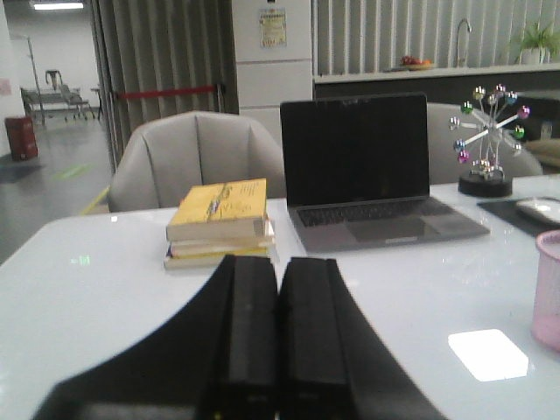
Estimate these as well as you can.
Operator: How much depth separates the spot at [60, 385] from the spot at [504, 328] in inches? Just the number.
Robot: 15.5
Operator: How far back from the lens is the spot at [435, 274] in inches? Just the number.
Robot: 22.9
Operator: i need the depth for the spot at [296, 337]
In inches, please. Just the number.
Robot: 3.2
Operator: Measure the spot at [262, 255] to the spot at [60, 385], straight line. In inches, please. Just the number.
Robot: 22.9
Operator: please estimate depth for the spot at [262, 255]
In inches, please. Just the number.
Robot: 25.2
